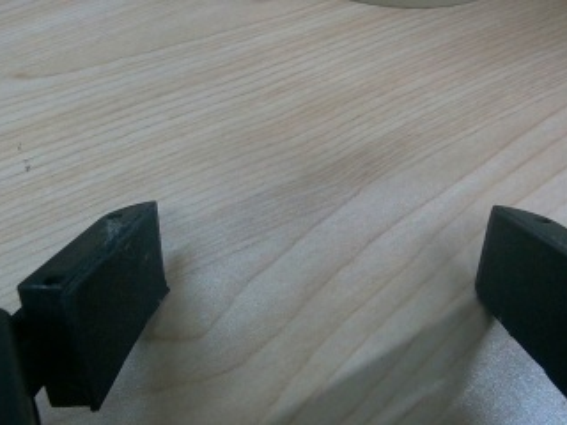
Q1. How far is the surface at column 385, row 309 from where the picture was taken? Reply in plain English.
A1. Roughly 10.2 cm.

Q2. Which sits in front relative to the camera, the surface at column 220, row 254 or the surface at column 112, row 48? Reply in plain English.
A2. The surface at column 220, row 254 is the nearer one.

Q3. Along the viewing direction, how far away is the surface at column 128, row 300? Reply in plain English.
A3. 7.5 cm or so.

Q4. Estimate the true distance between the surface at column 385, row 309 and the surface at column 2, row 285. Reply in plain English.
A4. Roughly 10.4 cm.

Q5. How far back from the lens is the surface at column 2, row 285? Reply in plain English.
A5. It's about 10.4 cm away.

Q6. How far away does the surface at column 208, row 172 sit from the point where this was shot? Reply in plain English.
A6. It's 12.0 cm away.

